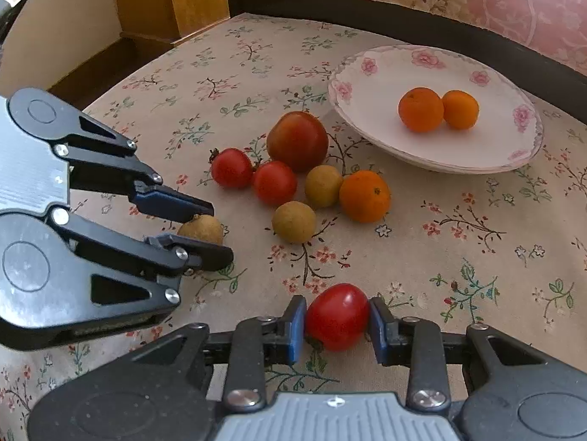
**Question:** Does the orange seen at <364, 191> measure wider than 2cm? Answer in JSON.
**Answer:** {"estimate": true}

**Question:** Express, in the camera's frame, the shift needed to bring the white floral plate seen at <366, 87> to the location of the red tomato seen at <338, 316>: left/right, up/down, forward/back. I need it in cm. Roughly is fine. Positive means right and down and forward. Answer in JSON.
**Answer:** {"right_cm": -3, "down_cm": 17, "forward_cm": -14}

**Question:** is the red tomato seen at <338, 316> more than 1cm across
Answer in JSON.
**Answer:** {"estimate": true}

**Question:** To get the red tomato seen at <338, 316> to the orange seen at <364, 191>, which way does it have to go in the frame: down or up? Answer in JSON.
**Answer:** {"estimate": "up"}

